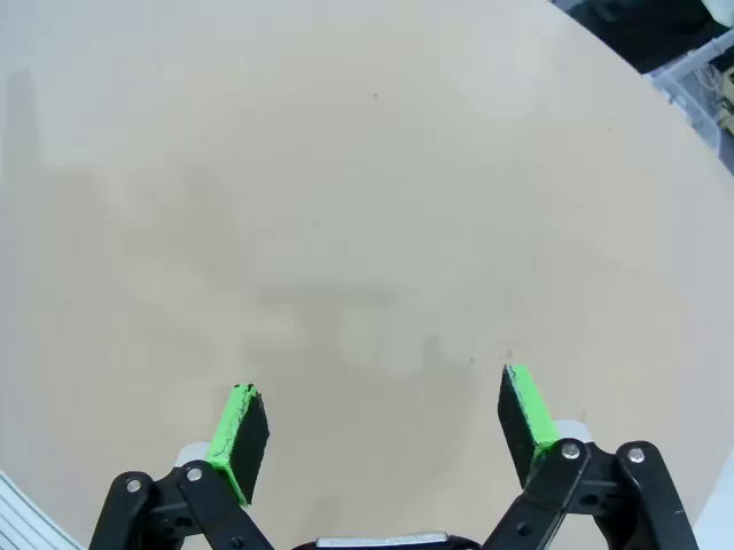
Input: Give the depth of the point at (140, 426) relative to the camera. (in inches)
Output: 8.8 in
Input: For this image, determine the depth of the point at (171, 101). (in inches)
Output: 9.8 in
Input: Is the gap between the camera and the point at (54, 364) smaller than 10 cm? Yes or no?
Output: no
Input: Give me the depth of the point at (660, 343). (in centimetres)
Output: 27.5 cm
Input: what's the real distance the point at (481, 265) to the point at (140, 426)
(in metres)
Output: 0.241 m
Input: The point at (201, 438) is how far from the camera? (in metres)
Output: 0.229 m
